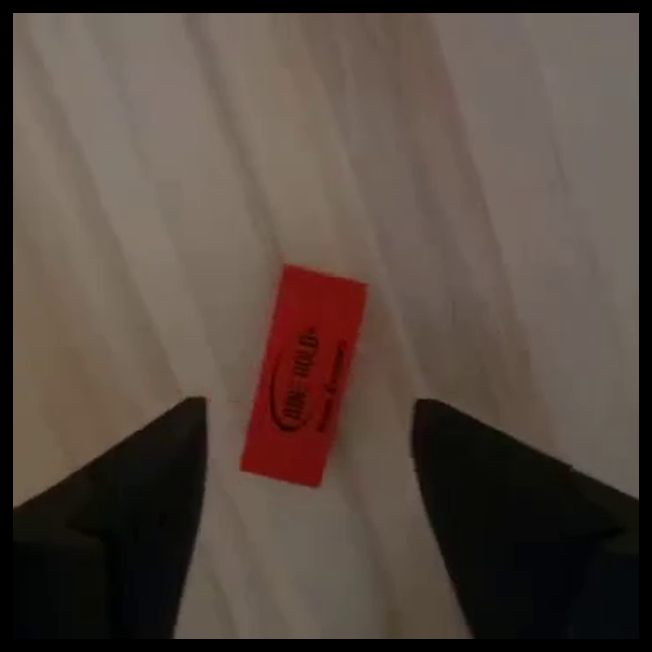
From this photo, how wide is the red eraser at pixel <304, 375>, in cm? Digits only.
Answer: 2.0
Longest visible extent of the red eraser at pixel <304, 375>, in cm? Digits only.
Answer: 4.9
